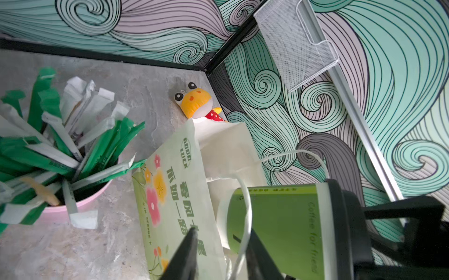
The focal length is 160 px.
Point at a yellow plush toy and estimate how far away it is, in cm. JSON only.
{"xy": [194, 101], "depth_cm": 50.1}
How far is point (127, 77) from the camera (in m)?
0.444
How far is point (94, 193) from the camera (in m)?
0.203
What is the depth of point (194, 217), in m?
0.194
